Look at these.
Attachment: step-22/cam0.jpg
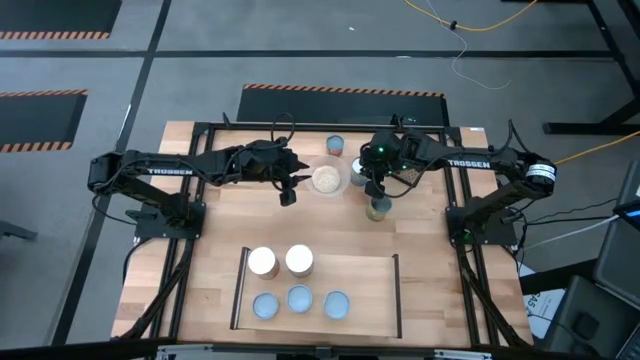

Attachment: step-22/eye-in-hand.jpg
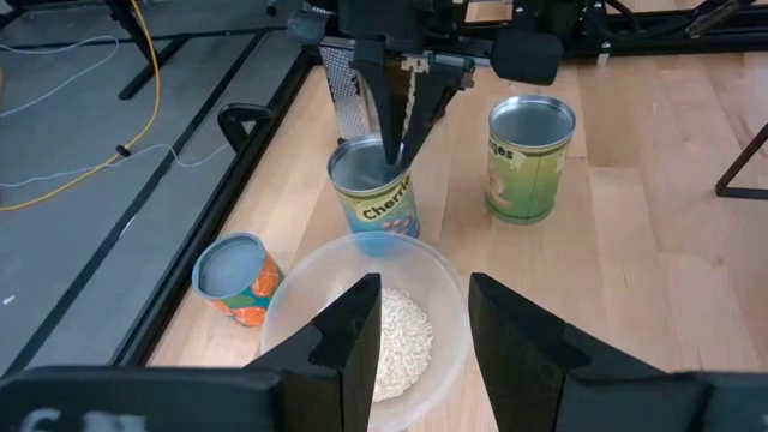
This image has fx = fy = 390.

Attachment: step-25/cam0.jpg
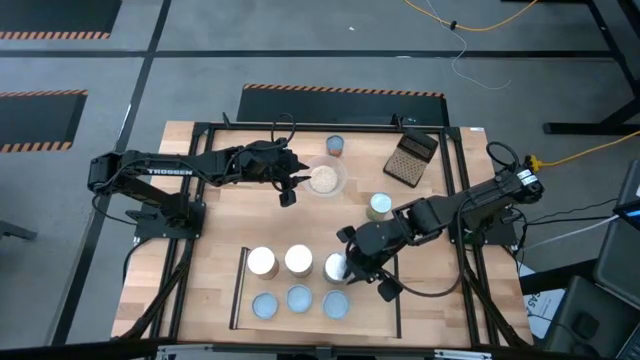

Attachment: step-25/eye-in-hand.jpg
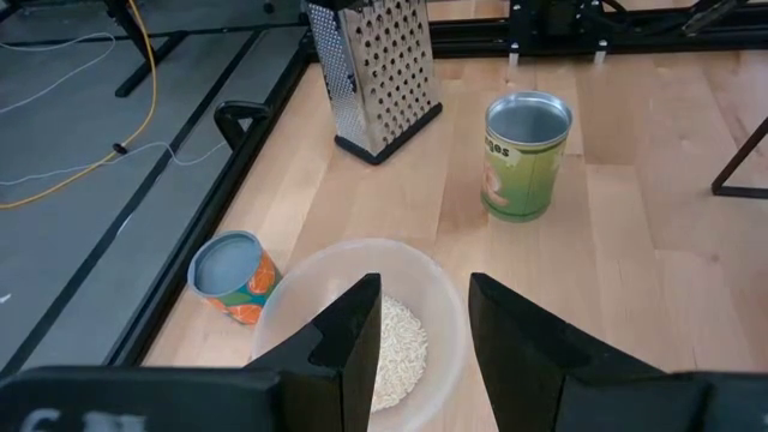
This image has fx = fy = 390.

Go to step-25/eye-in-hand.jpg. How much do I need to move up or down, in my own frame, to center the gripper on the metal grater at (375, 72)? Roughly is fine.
6 cm up.

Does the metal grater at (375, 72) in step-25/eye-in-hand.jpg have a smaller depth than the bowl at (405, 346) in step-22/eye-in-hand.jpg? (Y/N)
N.

